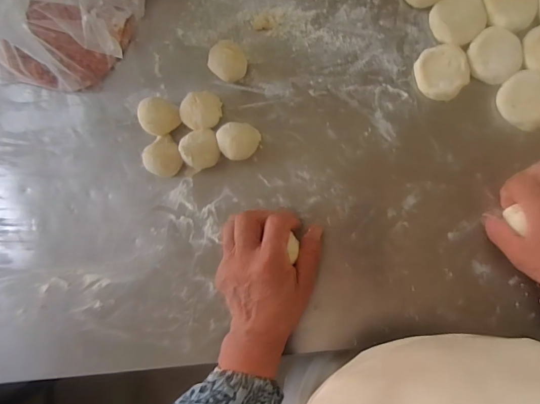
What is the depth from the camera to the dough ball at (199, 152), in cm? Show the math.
Edges: (178, 149), (219, 149)
Actual size across the line of sight ≈ 4.7 cm
Size in the image = 219 − 178 = 41 px
Focal length ≈ 380 px
Depth = focal length × actual size / size in the image = 380 × 4.7 / 41 = 43.6 cm
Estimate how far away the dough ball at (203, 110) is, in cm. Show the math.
Edges: (179, 110), (222, 110)
Actual size across the line of sight ≈ 4.9 cm
Size in the image = 222 − 179 = 43 px
Depth = focal length × actual size / size in the image = 380 × 4.9 / 43 = 43.3 cm
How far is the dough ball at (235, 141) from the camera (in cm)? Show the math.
Edges: (216, 139), (261, 139)
Actual size across the line of sight ≈ 5.0 cm
Size in the image = 261 − 216 = 45 px
Depth = focal length × actual size / size in the image = 380 × 5.0 / 45 = 42.2 cm
